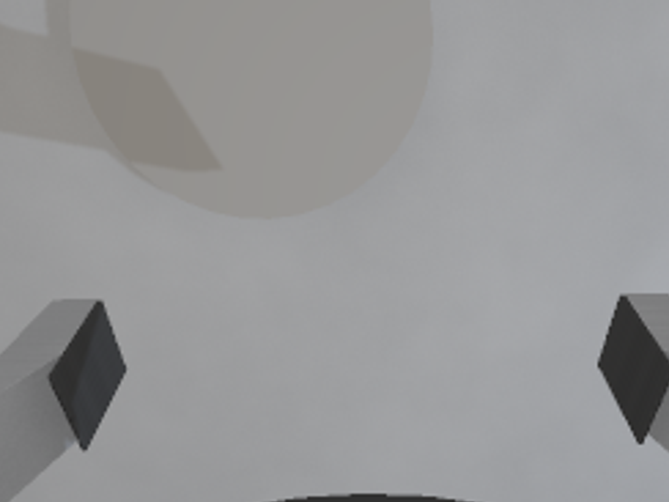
The distance from the camera to the surface at <45, 256> is 169 millimetres.
In this image, the depth of the surface at <503, 185> is roughly 164 millimetres.
The surface at <662, 237> lies at roughly 167 millimetres from the camera.
